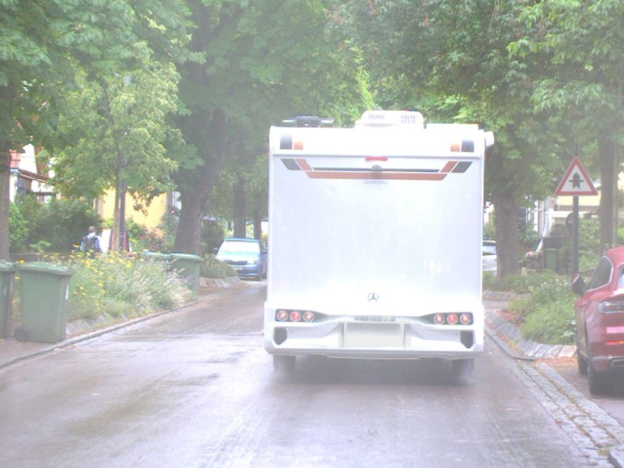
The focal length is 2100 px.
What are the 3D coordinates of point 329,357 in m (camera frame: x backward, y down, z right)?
(-20.88, 1.23, 0.17)

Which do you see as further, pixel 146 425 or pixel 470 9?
pixel 470 9

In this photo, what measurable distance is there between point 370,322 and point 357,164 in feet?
5.17

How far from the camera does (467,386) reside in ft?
68.7

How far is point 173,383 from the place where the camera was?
70.1 ft

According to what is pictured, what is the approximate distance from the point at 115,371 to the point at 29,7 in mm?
7173

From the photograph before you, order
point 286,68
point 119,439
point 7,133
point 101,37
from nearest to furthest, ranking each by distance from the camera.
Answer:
point 119,439
point 101,37
point 7,133
point 286,68

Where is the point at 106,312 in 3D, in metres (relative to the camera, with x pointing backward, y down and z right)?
(-32.78, 1.22, -3.20)

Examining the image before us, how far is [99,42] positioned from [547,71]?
7.38m

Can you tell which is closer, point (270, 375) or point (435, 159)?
point (435, 159)

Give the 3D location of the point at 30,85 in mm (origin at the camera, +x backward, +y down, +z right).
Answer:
(-31607, -2206, -4208)

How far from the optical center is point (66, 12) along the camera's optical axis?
108 ft

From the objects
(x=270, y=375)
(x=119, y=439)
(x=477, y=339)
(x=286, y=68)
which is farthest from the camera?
(x=286, y=68)

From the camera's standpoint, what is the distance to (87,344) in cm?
2858

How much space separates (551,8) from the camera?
3087 cm

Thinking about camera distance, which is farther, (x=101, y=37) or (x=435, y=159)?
(x=101, y=37)

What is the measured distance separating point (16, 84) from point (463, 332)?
9.58 metres

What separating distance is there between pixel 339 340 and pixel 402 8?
1067 cm

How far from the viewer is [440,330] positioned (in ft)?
68.3

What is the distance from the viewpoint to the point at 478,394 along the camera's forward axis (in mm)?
20530

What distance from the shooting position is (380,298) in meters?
20.9

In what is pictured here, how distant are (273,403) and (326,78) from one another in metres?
38.5

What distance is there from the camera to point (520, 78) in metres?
31.3
